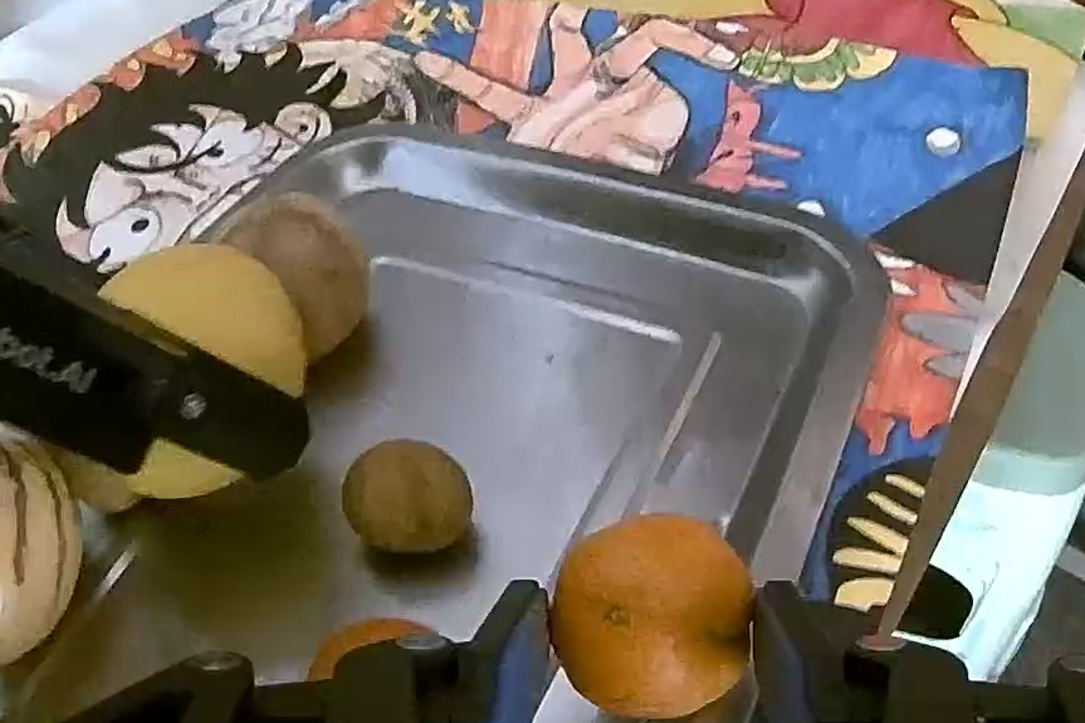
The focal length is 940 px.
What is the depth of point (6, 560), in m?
0.159
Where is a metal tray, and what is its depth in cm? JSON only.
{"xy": [615, 343], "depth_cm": 25.4}
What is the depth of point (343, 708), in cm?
7.9
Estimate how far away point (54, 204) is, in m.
0.289
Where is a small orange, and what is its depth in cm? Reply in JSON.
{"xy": [650, 615], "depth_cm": 13.2}
